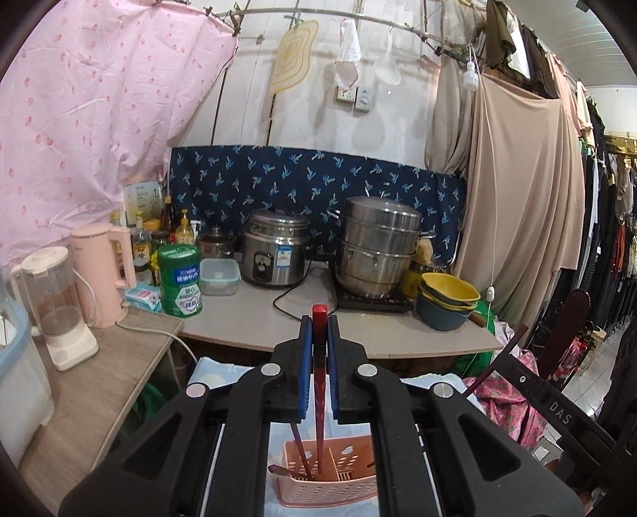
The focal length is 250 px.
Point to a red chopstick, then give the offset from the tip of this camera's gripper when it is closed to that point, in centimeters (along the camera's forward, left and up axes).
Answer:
[319,350], offset (-1.2, 0.0, -1.2)

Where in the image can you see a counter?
(254, 322)

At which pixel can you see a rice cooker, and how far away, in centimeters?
(274,251), 81.4 centimeters

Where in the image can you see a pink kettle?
(104, 271)

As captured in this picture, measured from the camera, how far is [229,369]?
0.489m

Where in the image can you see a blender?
[55,306]

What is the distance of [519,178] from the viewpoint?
856 millimetres

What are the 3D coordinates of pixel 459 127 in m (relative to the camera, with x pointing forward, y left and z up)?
(0.938, -0.692, 0.642)

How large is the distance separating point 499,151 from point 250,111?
120.9 centimetres

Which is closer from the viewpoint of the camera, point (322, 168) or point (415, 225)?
point (415, 225)

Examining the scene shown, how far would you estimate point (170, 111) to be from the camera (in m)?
0.733

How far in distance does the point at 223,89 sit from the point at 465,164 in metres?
1.265

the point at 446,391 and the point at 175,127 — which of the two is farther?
the point at 175,127

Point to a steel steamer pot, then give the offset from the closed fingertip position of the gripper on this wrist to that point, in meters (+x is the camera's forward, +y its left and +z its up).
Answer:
(378, 255), offset (0.616, -0.183, 0.044)

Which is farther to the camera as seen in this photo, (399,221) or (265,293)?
(265,293)

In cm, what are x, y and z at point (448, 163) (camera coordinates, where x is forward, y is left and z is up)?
(102.9, -64.4, 47.0)

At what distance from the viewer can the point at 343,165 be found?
1.006 m

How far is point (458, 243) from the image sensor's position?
1.040m

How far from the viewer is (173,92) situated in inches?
27.24

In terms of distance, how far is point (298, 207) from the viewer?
41.79 inches

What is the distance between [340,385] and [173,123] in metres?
1.160

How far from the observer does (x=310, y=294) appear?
2.913ft

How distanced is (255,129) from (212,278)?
747 mm
